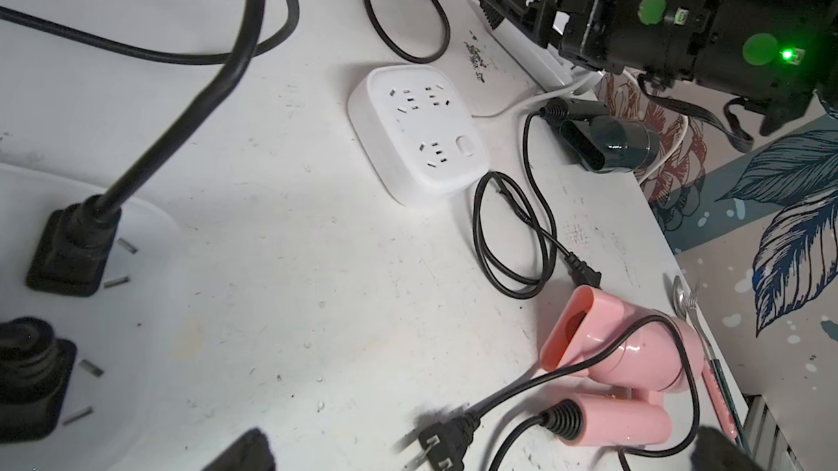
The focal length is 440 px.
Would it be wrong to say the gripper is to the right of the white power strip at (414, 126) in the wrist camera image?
no
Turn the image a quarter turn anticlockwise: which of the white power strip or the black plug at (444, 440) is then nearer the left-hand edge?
the white power strip
